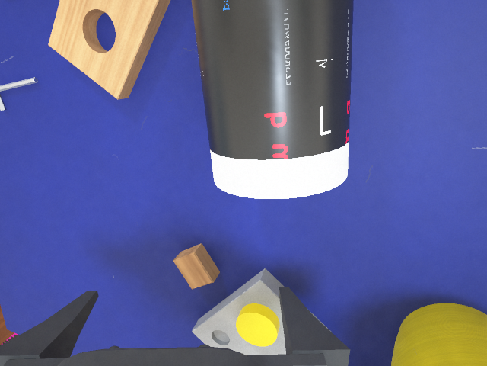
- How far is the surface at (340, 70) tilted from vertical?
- 27 deg
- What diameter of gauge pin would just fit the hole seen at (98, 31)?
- 0.8 in
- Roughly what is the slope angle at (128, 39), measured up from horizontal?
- 0 deg
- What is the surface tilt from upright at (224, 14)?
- 74 deg
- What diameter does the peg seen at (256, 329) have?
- 1.1 in
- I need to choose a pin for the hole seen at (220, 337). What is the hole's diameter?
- 0.5 in
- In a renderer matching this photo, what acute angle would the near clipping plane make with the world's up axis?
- 62 deg
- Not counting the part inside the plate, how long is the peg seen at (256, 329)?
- 0.3 in
